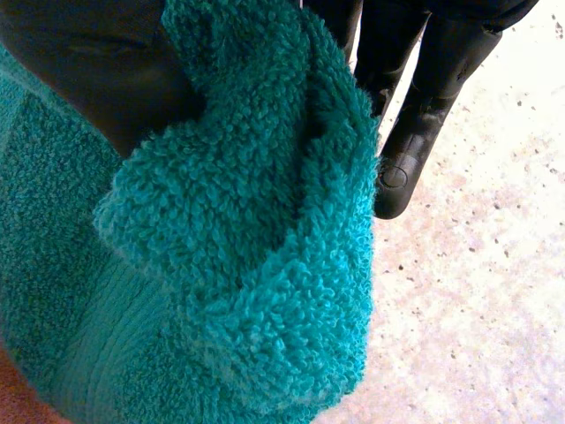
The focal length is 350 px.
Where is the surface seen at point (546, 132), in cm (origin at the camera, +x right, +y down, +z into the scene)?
(39.4, -11.4, 50.9)

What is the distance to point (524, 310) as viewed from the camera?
0.484 meters

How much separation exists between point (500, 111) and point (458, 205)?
0.156 m

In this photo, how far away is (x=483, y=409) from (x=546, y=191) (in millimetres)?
319

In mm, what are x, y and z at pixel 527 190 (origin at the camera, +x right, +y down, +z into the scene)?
(359, -27, 498)

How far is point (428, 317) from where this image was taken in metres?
0.462

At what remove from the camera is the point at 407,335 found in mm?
456

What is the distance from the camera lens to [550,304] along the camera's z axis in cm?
49.1

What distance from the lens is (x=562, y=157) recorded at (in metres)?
0.510

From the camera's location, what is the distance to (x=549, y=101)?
1.686ft

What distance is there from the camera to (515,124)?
1.650 ft

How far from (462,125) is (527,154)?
0.110 meters

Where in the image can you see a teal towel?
(248, 222)

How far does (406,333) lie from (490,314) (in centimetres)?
12.6

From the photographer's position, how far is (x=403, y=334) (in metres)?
0.455
